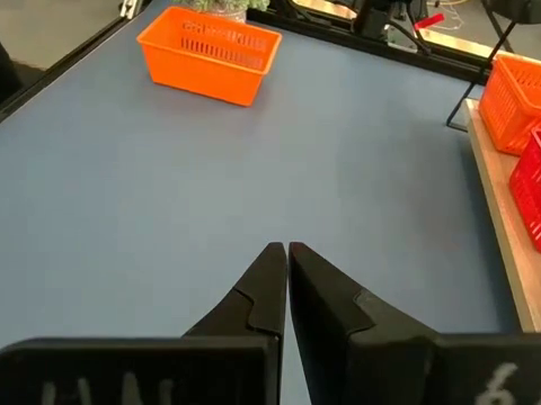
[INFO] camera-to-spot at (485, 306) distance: 12.6 inches
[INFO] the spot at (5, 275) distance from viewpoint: 10.2 inches
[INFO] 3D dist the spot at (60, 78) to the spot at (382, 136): 15.3 inches
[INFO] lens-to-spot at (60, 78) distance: 16.4 inches
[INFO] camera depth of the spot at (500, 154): 15.6 inches
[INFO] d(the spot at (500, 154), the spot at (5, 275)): 18.6 inches
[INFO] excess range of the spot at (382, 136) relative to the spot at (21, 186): 5.7 inches
